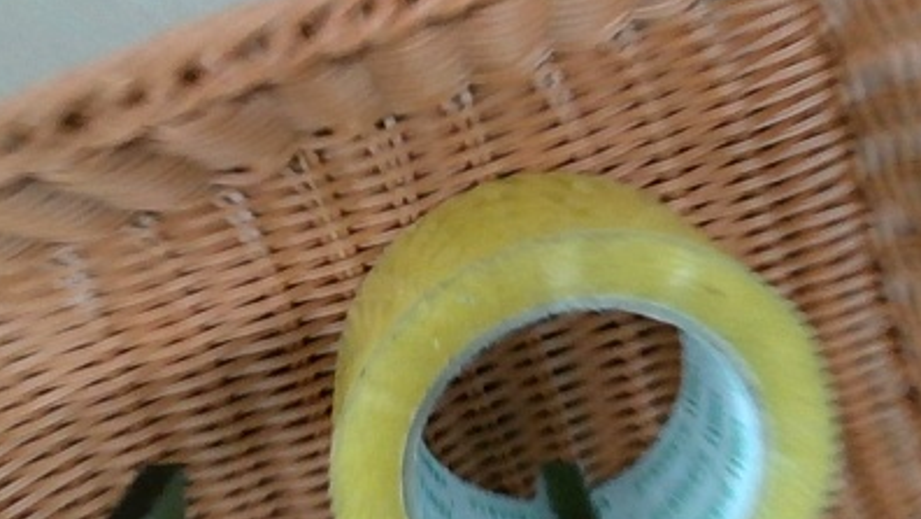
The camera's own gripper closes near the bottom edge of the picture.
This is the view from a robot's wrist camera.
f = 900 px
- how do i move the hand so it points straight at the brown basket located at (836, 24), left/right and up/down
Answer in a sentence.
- Pointing the fingers straight at the brown basket calls for a shift of 117 millimetres right and 92 millimetres up.
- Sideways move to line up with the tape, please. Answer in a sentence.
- Compared with the fingertips, the tape sits off to the side by 83 millimetres right.
